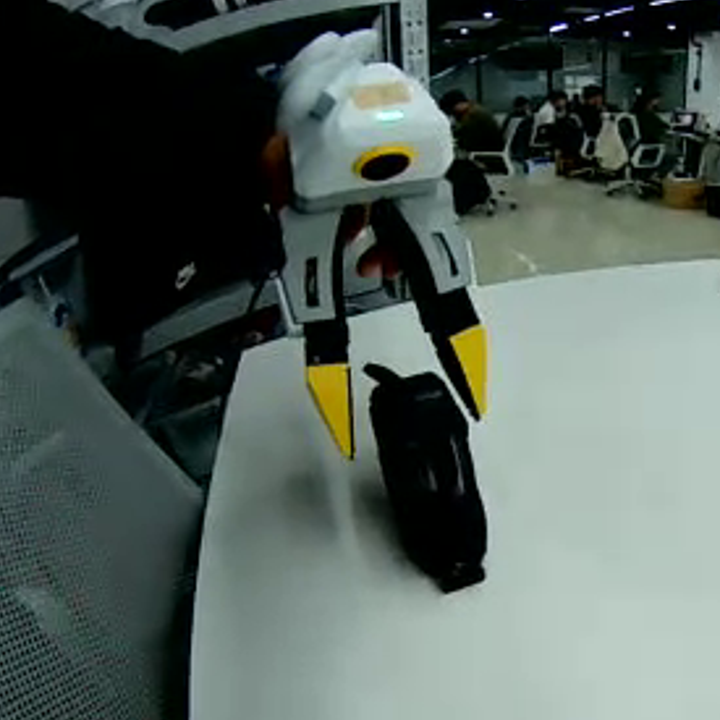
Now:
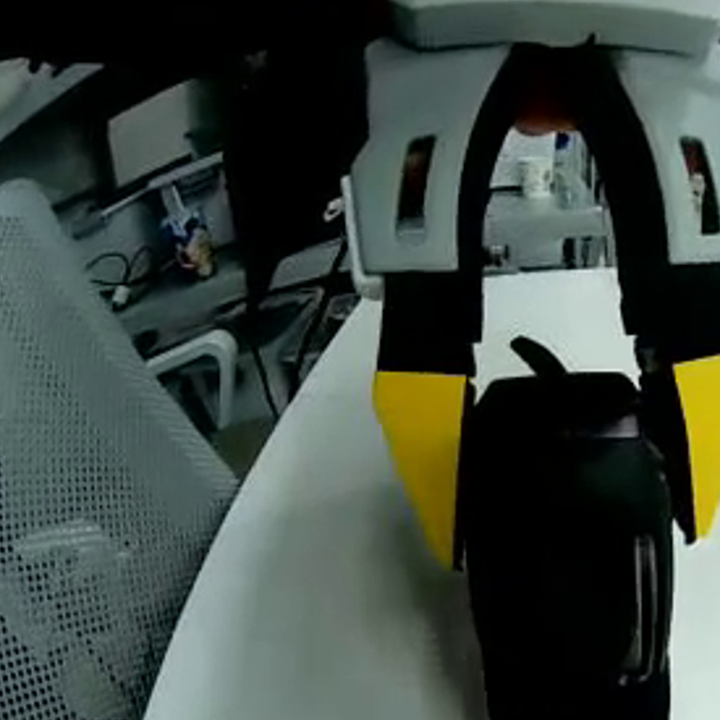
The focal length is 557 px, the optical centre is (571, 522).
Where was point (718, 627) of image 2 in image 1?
[506, 495]
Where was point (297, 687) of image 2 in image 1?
[284, 577]
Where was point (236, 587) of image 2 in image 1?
[227, 544]
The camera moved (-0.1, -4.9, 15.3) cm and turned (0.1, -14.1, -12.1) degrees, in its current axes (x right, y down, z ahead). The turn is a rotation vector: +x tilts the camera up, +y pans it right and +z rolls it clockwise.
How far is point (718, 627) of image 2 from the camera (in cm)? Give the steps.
Match in image 1: (506, 495)
Lens distortion: small
With the camera's turn undone = (506, 495) rotated by (-0.1, 14.1, 12.1) degrees = (650, 497)
Parallax in y = 497 − 627 = -130 px
Pixels from centre = 497 − 522 = -25 px
Depth = (focal length × move down − pixels from centre × move ahead) / parallax = (557 × (-4.9) − (-25) × 15.3) / (-130) = (-2729.3 − (-382.5)) / (-130) = -2346.8 / (-130) = 18.1 cm
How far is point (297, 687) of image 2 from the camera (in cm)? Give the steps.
Match in image 1: (284, 577)
Lens distortion: too large to triangulate
Depth ≈ 16.0 cm
